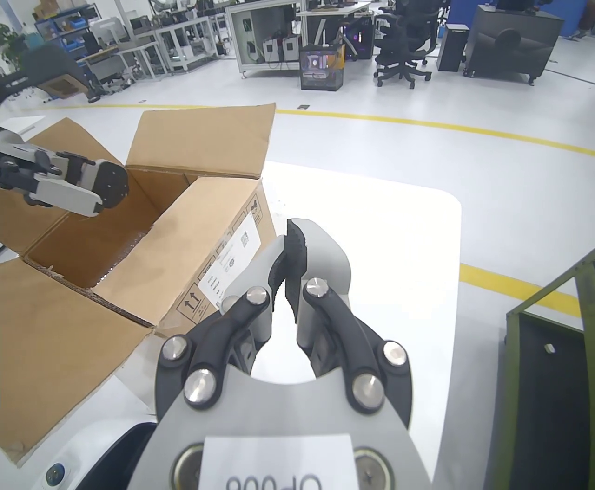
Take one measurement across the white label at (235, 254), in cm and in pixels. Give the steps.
Physical span ≈ 12.4 cm
Endpoints: (206, 298), (255, 226)
Span in the image = √((255 − 206)² + (298 − 226)²) = 87 px
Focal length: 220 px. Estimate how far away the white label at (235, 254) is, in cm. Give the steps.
Depth = focal length × physical span / span in the image = 220 × 12.4 / 87 = 31.4 cm
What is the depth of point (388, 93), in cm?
234.2
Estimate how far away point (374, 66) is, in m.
2.99
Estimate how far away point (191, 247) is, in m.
0.27
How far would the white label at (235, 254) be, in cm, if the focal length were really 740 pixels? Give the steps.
Depth = focal length × physical span / span in the image = 740 × 12.4 / 87 = 105.5 cm
